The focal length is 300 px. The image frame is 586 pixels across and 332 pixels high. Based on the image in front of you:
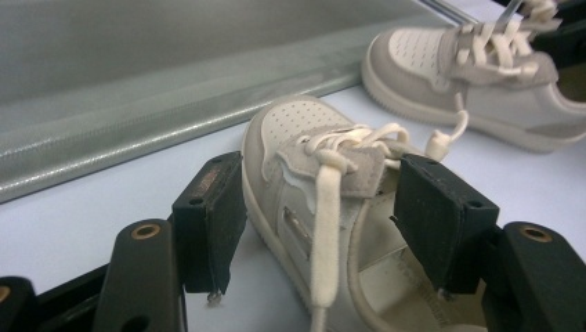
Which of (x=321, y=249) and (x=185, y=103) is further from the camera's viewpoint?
(x=185, y=103)

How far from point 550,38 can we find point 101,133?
28.0cm

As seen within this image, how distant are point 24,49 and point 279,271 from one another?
0.25m

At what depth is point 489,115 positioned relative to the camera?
0.652 ft

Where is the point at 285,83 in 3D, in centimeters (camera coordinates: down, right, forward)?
(-6.4, -0.6, 23.2)

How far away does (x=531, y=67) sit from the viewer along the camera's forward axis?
0.17 meters

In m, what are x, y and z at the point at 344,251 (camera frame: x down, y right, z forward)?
(0.026, 0.016, 0.093)

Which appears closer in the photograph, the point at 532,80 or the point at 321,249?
the point at 321,249

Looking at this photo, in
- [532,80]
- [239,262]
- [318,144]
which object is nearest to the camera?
[318,144]

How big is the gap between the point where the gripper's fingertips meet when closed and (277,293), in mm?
58

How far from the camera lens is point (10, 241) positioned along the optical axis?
0.454 feet

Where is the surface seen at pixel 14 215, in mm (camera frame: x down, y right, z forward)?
(24, -137, 147)

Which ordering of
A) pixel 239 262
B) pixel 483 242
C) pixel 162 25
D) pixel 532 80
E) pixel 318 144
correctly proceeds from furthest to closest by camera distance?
pixel 162 25 > pixel 532 80 > pixel 239 262 > pixel 318 144 > pixel 483 242

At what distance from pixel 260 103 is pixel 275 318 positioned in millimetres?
139

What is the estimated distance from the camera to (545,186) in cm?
20.1

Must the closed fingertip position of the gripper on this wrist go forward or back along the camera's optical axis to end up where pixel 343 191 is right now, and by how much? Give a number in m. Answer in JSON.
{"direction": "back", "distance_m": 0.025}

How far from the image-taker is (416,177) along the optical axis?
8.7 cm

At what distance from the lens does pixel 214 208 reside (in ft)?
0.24

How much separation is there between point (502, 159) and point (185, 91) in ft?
0.76

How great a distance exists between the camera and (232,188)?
0.292ft

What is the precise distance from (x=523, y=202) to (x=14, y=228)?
284 mm

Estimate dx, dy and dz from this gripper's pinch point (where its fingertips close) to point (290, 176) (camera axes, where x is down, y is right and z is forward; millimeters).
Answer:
(-3, -10, 5)

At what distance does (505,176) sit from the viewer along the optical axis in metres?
0.20

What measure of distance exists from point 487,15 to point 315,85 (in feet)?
0.97

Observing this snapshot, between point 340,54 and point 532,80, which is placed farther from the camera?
point 340,54

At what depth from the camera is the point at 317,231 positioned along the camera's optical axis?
74 mm

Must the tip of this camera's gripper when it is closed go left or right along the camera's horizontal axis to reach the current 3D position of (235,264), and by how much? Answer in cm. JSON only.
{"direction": "left", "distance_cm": 3.7}
